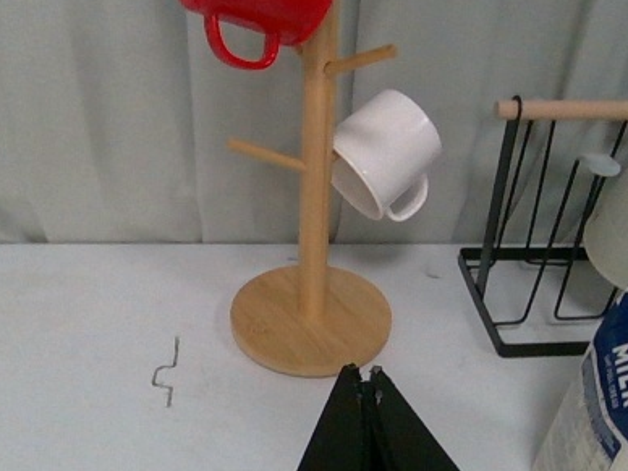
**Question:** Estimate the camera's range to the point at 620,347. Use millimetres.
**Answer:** 313 mm.

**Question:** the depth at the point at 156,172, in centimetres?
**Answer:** 54.2 cm.

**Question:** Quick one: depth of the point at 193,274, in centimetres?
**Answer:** 56.4 cm.

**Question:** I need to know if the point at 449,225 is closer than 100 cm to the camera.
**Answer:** Yes.

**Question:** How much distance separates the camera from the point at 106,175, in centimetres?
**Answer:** 54.2 cm.

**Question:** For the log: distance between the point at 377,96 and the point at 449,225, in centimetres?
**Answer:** 18.2 cm.

